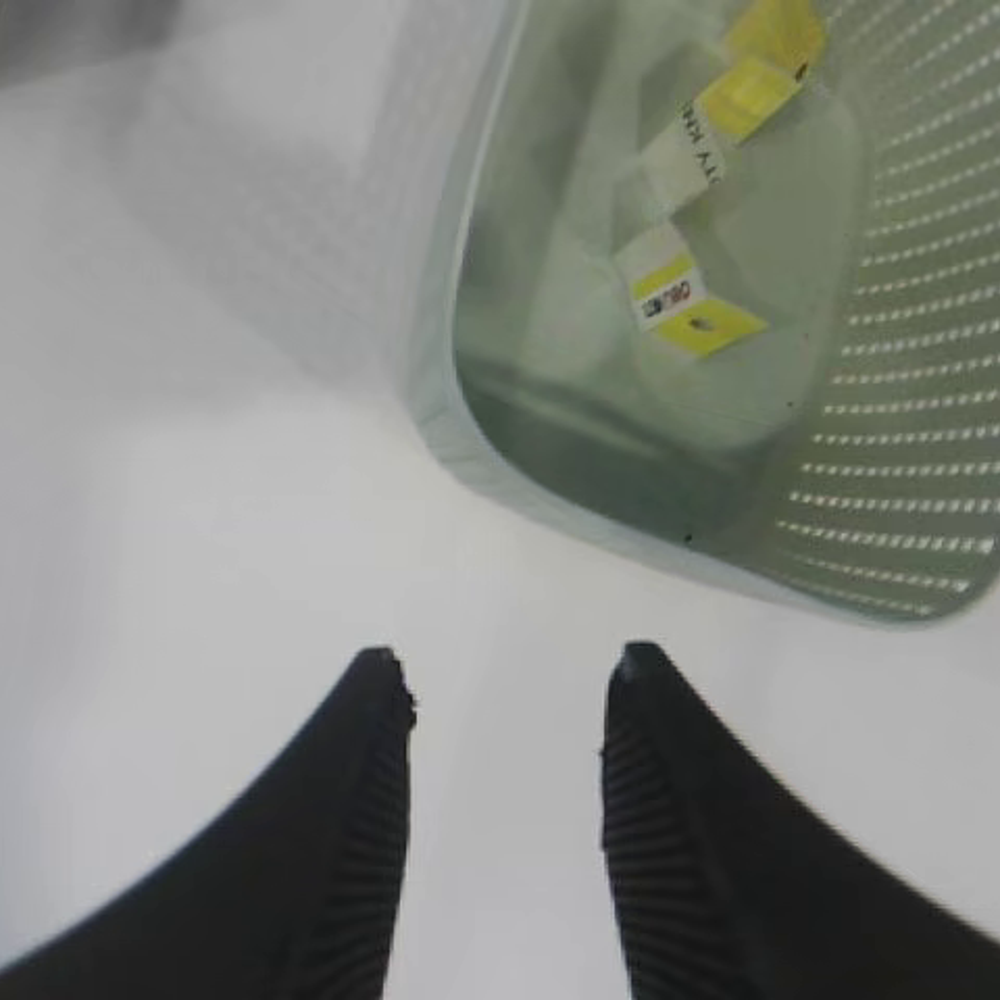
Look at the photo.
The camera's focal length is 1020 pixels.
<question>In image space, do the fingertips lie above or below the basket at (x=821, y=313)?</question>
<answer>below</answer>
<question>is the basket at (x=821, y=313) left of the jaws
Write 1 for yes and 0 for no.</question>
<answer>0</answer>
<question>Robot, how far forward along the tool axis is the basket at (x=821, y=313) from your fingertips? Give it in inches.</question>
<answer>8.3</answer>
